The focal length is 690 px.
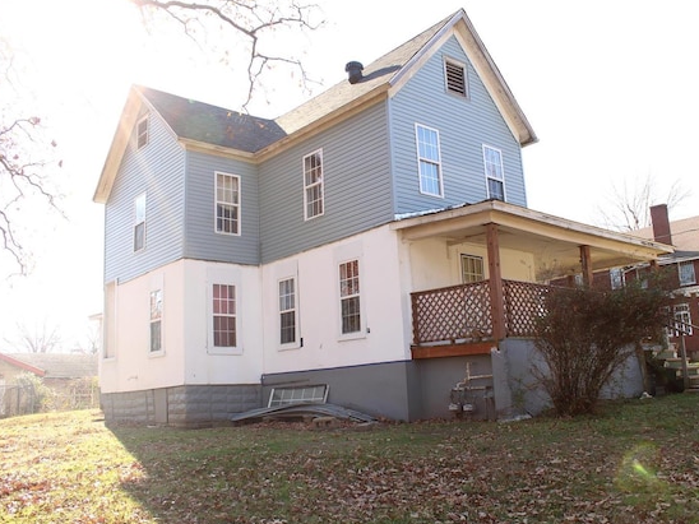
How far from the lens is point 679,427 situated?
1001cm

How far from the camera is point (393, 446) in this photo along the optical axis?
10.5m

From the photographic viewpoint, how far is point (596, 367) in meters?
11.6

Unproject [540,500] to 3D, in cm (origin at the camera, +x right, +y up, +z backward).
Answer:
(197, -247, -710)

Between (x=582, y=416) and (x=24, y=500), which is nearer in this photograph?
(x=24, y=500)

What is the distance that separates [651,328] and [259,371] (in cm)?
988

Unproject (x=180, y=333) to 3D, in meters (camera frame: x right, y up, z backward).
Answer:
(-4.17, -1.76, -17.22)

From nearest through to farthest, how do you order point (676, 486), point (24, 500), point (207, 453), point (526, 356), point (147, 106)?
point (676, 486), point (24, 500), point (207, 453), point (526, 356), point (147, 106)

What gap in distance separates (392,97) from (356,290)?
440cm

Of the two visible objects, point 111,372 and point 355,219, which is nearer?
point 355,219

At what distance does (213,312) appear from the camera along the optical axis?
57.8 ft

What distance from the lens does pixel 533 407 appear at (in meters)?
13.1

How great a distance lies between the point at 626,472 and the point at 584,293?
4487mm

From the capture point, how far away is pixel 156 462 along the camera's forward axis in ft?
35.0

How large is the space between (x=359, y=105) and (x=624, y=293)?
7413mm

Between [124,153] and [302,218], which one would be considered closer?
[302,218]

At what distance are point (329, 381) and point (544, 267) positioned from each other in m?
6.19

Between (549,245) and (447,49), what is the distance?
220 inches

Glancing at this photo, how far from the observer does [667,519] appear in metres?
6.14

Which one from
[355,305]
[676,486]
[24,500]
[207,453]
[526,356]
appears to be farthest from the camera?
[355,305]

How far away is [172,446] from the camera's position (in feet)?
40.5

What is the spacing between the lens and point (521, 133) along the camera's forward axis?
19.6 metres

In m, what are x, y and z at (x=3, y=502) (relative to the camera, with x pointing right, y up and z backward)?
(-4.19, -2.92, -8.52)
